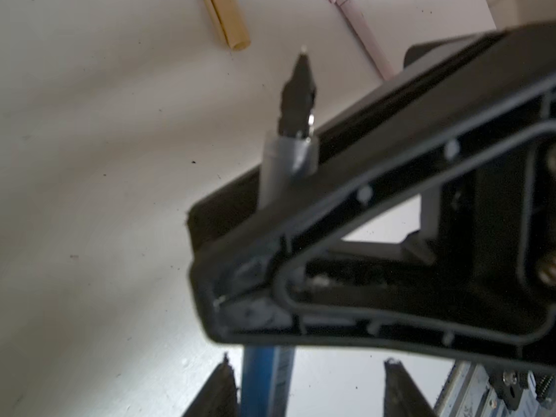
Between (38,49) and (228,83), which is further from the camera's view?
(228,83)

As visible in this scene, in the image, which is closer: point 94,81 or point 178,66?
point 94,81

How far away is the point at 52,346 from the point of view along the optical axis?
0.14m

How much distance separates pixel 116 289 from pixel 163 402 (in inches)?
2.01

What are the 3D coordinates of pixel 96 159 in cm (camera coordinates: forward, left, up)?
(15.4, 7.8, 2.0)

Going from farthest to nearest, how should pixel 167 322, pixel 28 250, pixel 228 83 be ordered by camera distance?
pixel 228 83
pixel 167 322
pixel 28 250

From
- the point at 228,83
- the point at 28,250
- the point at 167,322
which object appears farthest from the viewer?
the point at 228,83

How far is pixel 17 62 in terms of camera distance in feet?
0.47

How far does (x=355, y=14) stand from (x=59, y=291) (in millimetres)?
258

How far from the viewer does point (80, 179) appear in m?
0.15

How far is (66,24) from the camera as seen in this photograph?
0.15 m

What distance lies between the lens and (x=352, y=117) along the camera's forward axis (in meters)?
0.07

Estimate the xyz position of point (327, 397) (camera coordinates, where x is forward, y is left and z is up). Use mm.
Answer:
(201, -31, -105)

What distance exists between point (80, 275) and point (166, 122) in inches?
2.97

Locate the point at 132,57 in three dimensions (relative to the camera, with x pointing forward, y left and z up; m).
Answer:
(0.168, 0.070, 0.070)

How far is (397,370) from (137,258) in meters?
0.12

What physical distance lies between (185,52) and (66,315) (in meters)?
0.13

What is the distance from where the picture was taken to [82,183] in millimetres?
150

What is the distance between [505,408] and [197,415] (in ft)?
1.13

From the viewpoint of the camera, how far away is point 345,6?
0.26 m

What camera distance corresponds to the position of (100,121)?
0.515ft

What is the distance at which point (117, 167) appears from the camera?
0.16 metres

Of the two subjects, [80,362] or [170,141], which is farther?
[170,141]
